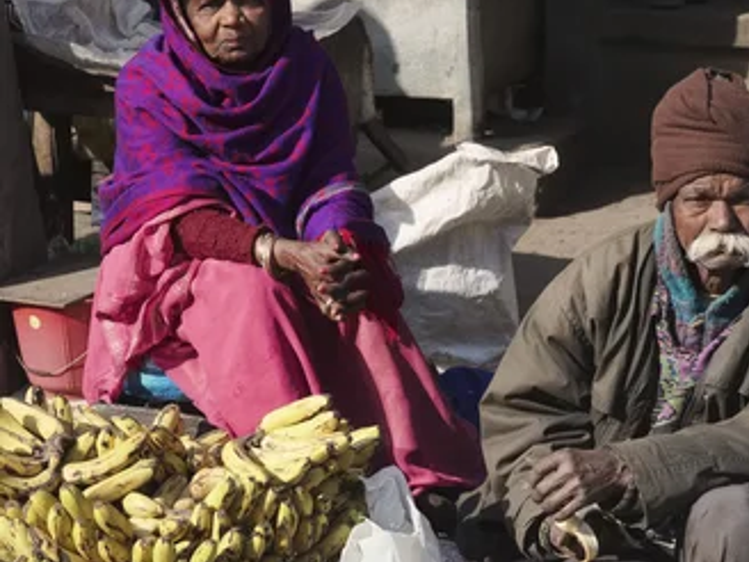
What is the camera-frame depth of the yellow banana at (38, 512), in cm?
454.7
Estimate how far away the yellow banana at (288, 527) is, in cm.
463.9
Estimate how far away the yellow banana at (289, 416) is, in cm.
496.9
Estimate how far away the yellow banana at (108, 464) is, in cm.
466.8
